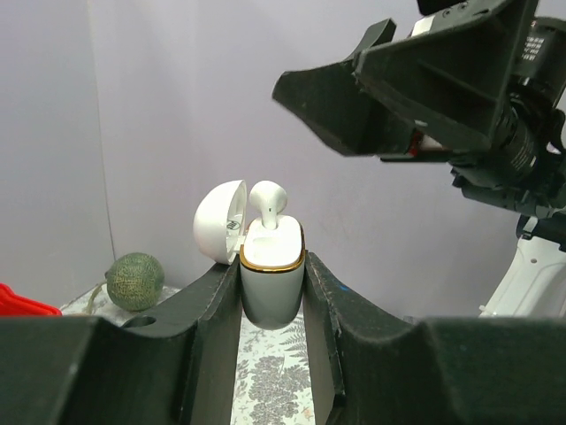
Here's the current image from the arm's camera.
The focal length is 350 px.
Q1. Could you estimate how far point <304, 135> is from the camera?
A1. 0.70 metres.

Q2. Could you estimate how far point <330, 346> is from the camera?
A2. 0.07 metres.

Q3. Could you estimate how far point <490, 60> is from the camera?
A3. 0.17 metres.

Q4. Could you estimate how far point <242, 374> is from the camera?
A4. 0.60 metres.

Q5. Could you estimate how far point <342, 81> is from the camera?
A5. 0.22 metres.

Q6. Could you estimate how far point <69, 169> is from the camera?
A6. 0.75 metres.

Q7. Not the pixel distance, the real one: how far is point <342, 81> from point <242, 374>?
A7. 0.53 metres.

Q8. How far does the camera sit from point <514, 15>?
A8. 0.17 metres.

